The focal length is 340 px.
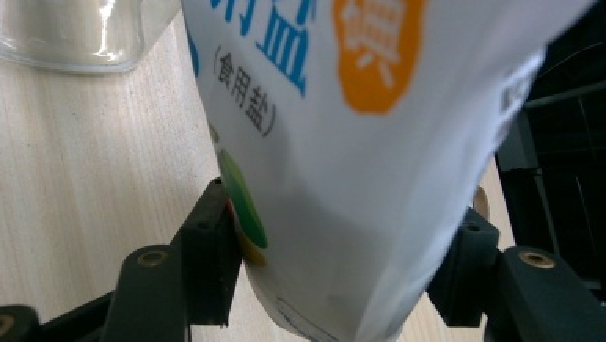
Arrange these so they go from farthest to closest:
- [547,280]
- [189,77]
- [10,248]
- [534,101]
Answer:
[534,101] > [189,77] > [10,248] > [547,280]

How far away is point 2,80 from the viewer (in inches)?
5.16

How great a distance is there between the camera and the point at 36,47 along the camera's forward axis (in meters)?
0.141

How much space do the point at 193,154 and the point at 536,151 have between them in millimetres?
1585

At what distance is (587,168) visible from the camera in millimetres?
1183

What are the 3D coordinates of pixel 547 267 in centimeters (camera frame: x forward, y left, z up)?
(6.6, -4.7, -1.9)

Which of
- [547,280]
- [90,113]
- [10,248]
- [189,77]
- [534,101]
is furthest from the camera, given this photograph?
[534,101]

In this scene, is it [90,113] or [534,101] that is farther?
[534,101]

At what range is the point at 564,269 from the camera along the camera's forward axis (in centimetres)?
6.6

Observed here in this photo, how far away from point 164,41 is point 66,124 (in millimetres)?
68

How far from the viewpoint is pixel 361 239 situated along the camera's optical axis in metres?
0.057

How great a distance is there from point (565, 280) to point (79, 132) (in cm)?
17.2

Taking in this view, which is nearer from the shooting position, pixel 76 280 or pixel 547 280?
pixel 547 280

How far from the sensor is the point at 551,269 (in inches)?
2.59

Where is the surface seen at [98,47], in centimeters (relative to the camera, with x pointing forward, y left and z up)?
(15.8, 9.7, 5.8)

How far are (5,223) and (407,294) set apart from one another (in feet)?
0.473

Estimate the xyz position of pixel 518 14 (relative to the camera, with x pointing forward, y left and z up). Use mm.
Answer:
(38, -23, 17)

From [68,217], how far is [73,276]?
0.080 ft

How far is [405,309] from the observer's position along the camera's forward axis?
0.232 ft

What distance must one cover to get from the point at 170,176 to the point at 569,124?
1.589 m

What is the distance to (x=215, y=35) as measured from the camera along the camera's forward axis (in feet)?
0.190

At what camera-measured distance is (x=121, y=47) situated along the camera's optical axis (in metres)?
0.165

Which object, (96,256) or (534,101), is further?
(534,101)
